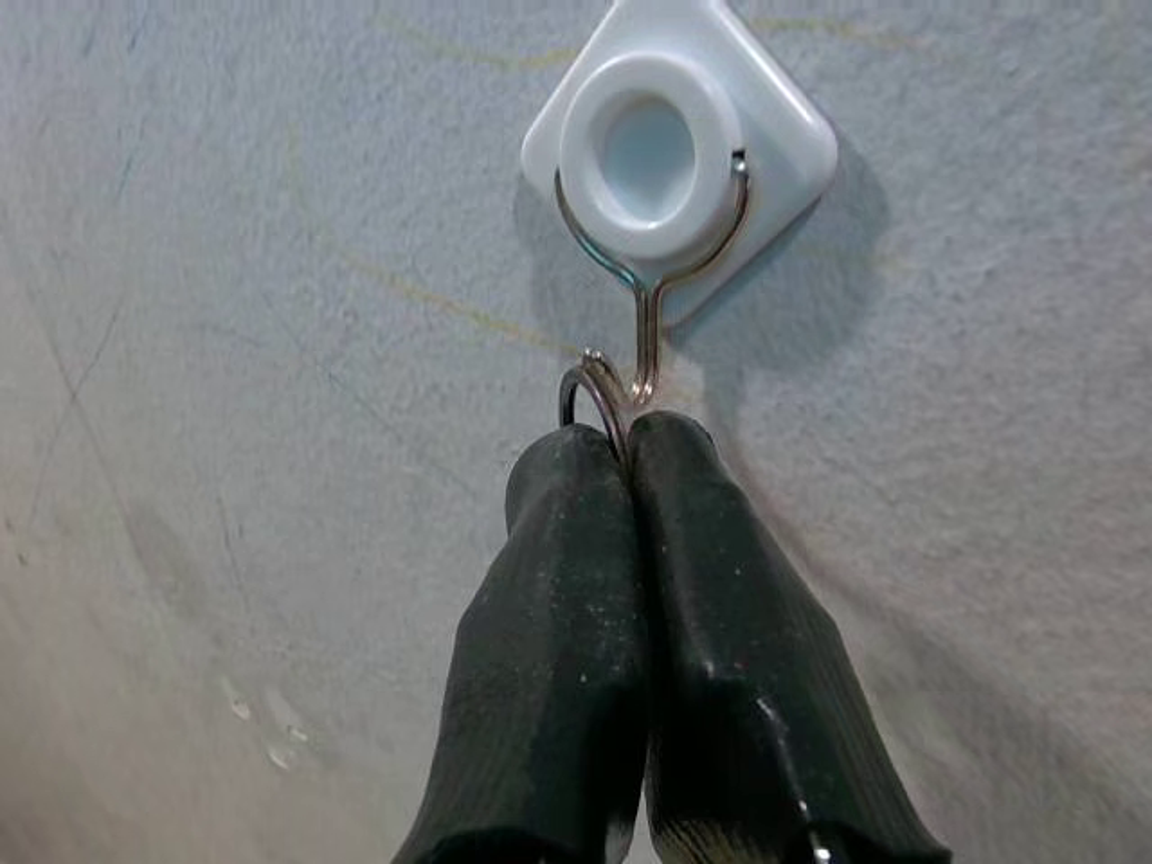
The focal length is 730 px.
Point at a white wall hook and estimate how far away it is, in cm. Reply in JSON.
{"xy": [681, 155], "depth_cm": 10.2}
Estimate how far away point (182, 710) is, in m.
0.33
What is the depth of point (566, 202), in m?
0.11
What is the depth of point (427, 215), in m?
0.14
